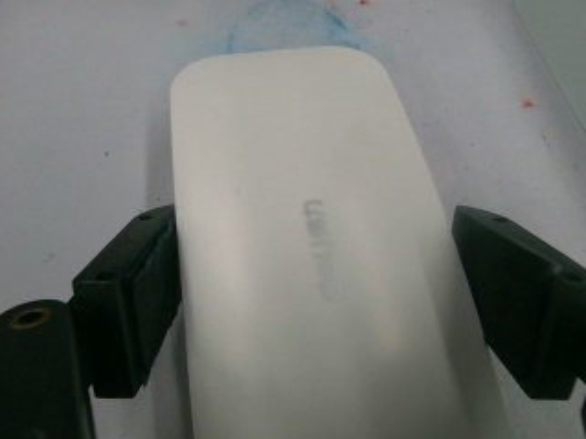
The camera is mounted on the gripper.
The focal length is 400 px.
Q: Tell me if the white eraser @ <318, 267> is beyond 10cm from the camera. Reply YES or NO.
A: NO
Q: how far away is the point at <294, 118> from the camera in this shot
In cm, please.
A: 9.4
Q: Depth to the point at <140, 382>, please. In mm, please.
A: 70
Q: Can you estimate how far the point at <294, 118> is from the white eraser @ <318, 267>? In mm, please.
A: 36
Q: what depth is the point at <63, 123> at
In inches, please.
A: 5.1
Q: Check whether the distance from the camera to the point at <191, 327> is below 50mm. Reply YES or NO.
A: NO
